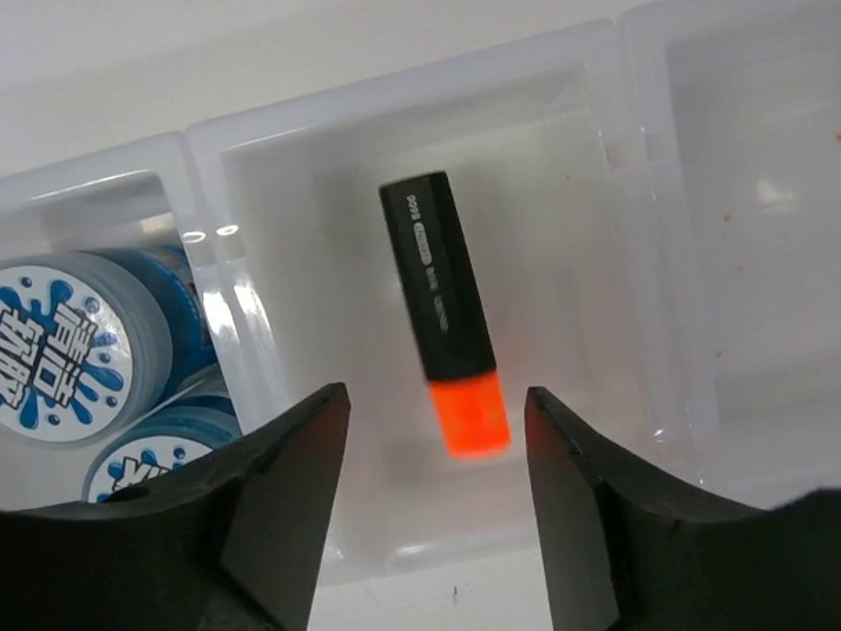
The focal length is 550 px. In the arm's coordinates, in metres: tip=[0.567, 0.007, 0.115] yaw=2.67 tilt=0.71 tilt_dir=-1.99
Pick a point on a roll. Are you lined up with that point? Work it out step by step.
Roll: at (62, 353)
Going straight down, the gripper lands at: (452, 338)
Gap right in the picture: about -0.120 m
Gap up in the picture: about 0.007 m, after correcting for the viewing angle (in raw pixels, the point is below the landing spot)
Picture right, in the arm's axes = (cos(yaw), sin(yaw)) = (cos(2.67), sin(2.67)) = (-0.891, 0.454)
Picture up, in the arm's axes = (-sin(yaw), cos(yaw)) = (-0.454, -0.891)
Move = gap right * picture right + gap up * picture up = -0.120 * (-0.891, 0.454) + 0.007 * (-0.454, -0.891) = (0.104, -0.061) m
New position = tip + move = (0.567, 0.007) + (0.104, -0.061) = (0.671, -0.054) m
Length of the move = sqrt(0.104^2 + (-0.061)^2) = 0.121 m
Lined up (within 0.02 m)? 0.121 >= 0.02, so no
